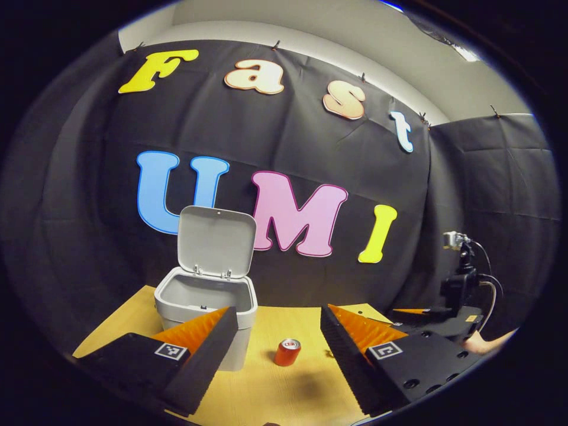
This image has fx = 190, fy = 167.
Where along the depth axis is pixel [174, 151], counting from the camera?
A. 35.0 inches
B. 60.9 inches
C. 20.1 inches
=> C
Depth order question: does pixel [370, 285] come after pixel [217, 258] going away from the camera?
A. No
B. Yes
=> B
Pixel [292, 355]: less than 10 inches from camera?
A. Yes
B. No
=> B
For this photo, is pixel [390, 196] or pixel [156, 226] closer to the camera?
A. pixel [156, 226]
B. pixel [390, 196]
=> A
